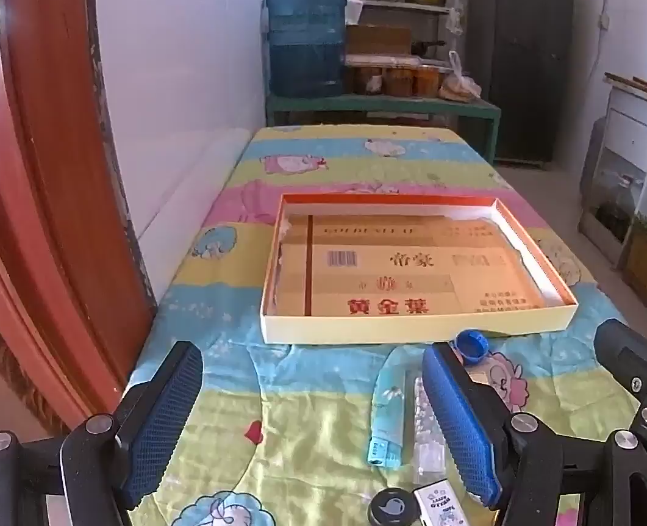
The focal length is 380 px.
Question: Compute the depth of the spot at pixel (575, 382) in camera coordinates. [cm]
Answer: I'd estimate 26.9 centimetres.

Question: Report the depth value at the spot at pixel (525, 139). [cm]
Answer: Close to 207.4 centimetres.

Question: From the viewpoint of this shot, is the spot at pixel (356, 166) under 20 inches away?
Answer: No.

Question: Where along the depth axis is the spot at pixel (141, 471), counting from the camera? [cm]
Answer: Roughly 6.6 centimetres.

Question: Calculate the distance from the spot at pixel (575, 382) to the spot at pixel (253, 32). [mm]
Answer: I'd say 1000 millimetres.

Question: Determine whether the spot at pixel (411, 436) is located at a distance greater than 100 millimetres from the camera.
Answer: Yes.

